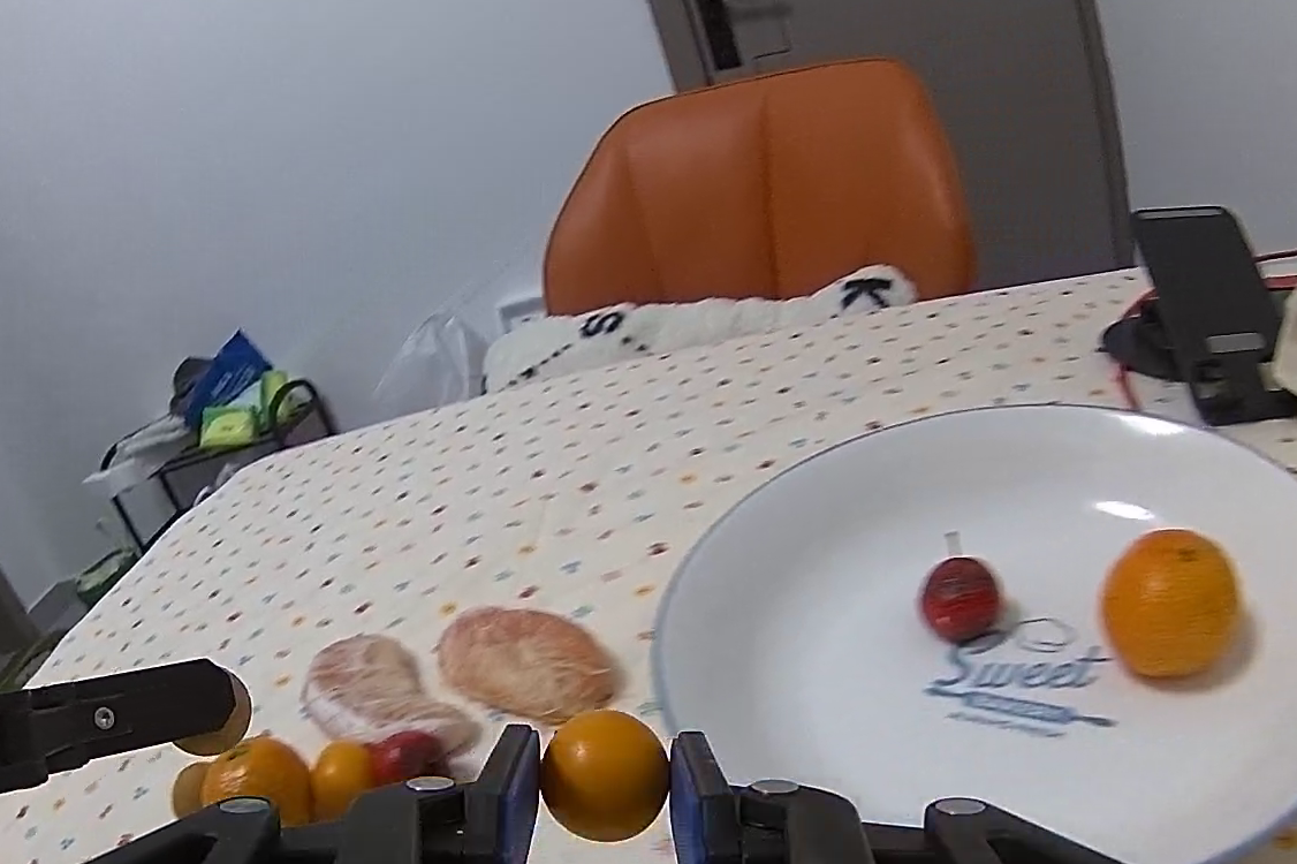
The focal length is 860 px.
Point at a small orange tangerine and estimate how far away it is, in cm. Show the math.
Position in the image: (603, 777)
Opposite edges: (604, 710), (604, 842)
Size in pixels = 842 - 710 = 132 px
Real size: about 2.1 cm
Depth = focal length * real size / size in pixels = 860 * 2.1 / 132 = 13.7 cm
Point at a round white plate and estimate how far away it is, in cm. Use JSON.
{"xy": [816, 542], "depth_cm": 28.1}
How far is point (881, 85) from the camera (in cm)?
68.6
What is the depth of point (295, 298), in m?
1.870
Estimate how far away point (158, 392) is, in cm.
205.4
